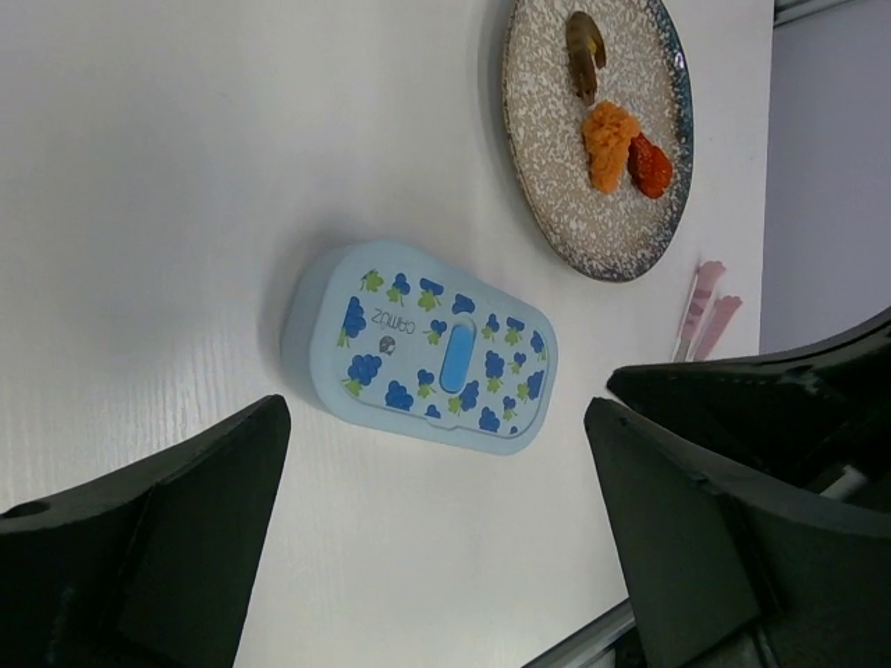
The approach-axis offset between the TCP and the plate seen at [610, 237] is 30 centimetres.
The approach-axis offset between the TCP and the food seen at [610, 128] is 32 centimetres.
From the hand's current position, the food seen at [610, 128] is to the right.
